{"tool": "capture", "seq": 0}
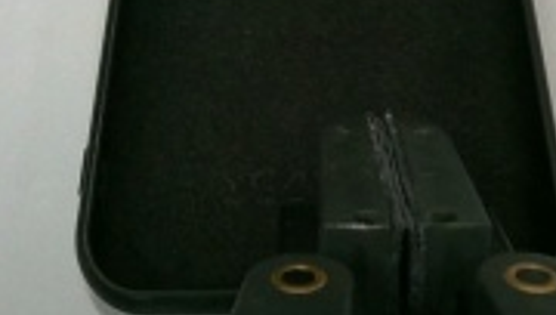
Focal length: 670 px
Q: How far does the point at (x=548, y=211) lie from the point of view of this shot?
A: 4.4 inches
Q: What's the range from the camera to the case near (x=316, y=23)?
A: 5.1 inches
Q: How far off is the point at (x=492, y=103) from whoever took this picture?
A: 4.7 inches
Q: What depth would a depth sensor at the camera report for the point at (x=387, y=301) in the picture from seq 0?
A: 2.7 inches
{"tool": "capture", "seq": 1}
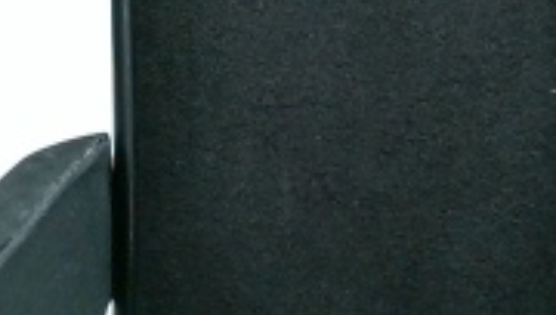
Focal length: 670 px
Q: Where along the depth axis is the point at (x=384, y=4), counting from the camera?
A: 3.7 inches
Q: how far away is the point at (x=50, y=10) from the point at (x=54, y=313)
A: 14.8 inches
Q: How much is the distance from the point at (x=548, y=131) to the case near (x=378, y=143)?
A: 0.9 inches
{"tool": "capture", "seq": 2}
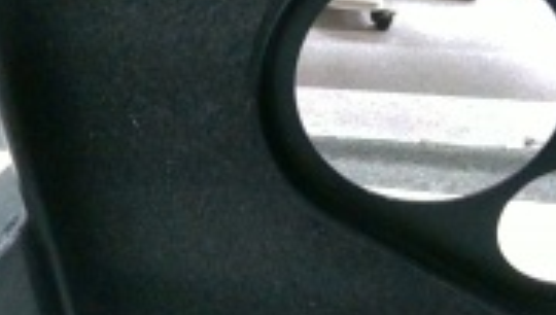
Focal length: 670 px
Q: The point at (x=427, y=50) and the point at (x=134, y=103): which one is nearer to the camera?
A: the point at (x=134, y=103)
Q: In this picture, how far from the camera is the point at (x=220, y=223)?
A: 2.7 inches
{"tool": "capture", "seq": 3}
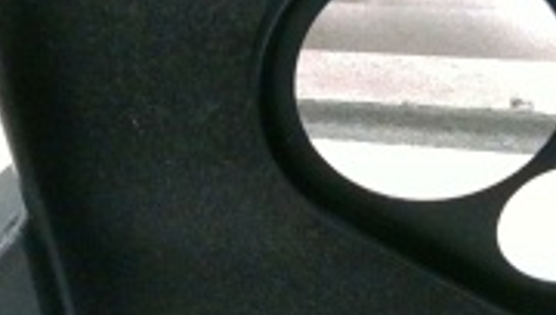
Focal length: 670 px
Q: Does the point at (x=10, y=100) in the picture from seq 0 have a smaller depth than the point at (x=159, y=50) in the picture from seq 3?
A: nope
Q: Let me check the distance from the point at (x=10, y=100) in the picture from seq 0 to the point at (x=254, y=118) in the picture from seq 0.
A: 1.8 inches
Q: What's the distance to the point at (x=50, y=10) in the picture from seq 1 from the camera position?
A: 16.5 inches
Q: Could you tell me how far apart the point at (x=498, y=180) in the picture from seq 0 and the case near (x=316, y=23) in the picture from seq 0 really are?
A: 1.8 inches
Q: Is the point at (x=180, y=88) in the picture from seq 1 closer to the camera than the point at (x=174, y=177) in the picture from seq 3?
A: nope
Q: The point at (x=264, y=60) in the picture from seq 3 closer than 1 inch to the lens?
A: nope
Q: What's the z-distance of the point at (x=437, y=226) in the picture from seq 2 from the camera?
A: 2.8 inches
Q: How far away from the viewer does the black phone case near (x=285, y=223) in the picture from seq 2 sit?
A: 2.7 inches
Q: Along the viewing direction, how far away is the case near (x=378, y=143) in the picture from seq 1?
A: 3.6 inches
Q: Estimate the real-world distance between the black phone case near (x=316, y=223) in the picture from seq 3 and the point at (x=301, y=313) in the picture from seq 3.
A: 0.5 inches
